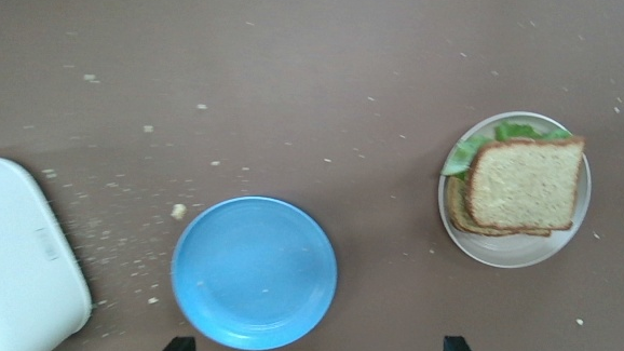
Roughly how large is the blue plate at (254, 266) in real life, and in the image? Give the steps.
Physical size ≈ 19.8 cm
Edge pixels: (172, 273), (336, 273)
Apparent size = 336 − 172 = 164 px
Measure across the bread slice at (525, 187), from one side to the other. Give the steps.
Physical size ≈ 10.6 cm
Edge pixels: (524, 139), (526, 228)
Apparent size = √((526 − 524)² + (228 − 139)²) = 89 px
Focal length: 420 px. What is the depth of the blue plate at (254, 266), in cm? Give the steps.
Depth = focal length × physical size ÷ apparent size = 420 × 19.8 ÷ 164 = 50.7 cm
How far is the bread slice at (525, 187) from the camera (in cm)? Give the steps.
Depth = focal length × physical size ÷ apparent size = 420 × 10.6 ÷ 89 = 50.0 cm
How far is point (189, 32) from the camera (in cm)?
48.2
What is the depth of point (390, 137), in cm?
52.1
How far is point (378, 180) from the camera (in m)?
0.528
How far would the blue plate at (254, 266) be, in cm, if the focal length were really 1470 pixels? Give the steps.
Depth = focal length × physical size ÷ apparent size = 1470 × 19.8 ÷ 164 = 177.5 cm
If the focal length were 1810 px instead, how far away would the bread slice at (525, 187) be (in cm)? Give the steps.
Depth = focal length × physical size ÷ apparent size = 1810 × 10.6 ÷ 89 = 215.6 cm
